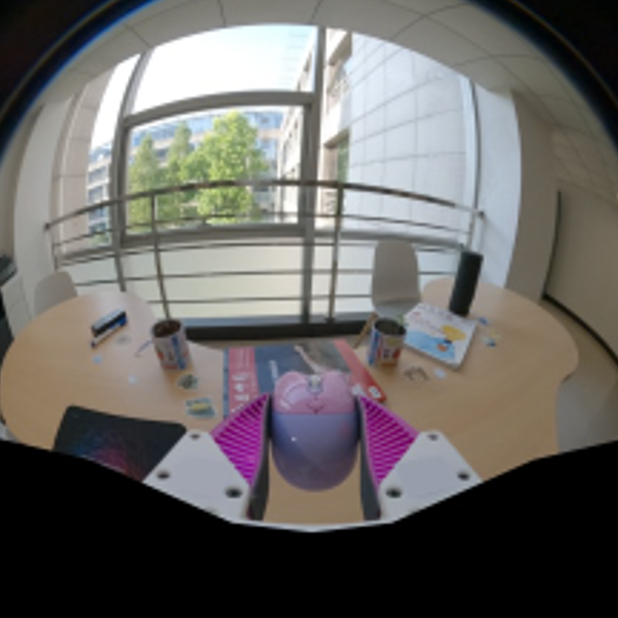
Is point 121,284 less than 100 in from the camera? Yep
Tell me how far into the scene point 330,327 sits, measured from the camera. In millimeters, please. 1964 mm
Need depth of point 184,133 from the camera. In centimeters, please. 128.9 cm
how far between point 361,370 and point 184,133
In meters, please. 1.898 m
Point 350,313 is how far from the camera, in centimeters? 203.6 cm
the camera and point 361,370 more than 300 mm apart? Yep
